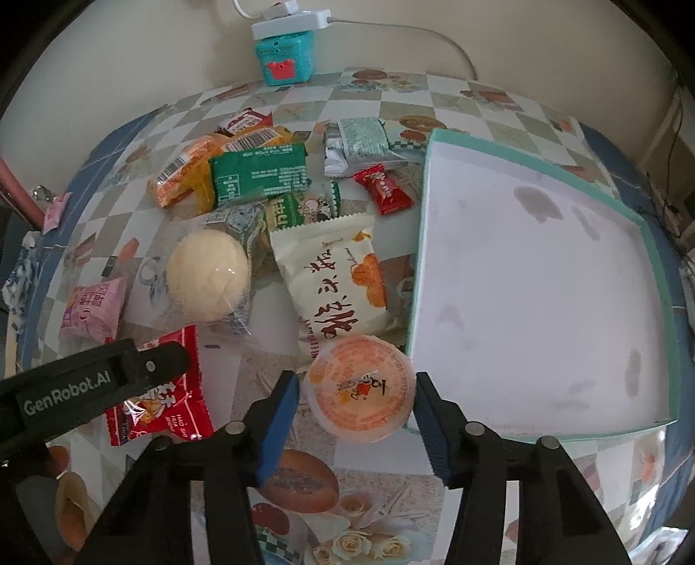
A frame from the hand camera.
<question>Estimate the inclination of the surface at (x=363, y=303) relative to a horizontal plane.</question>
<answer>Approximately 6 deg</answer>
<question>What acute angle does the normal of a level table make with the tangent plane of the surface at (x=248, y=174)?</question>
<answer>Approximately 52 deg</answer>
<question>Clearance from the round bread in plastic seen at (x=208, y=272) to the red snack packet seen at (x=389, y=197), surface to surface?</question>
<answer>Approximately 3.8 inches</answer>
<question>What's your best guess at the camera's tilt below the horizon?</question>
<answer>Approximately 64 deg</answer>
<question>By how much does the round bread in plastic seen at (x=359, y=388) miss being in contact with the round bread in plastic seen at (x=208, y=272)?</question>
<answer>Approximately 2.4 inches</answer>
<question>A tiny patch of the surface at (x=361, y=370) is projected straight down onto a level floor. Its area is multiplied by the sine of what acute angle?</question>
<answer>Approximately 86 deg</answer>
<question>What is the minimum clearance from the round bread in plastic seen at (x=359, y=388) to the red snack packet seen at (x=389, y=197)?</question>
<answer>Approximately 3.9 inches</answer>
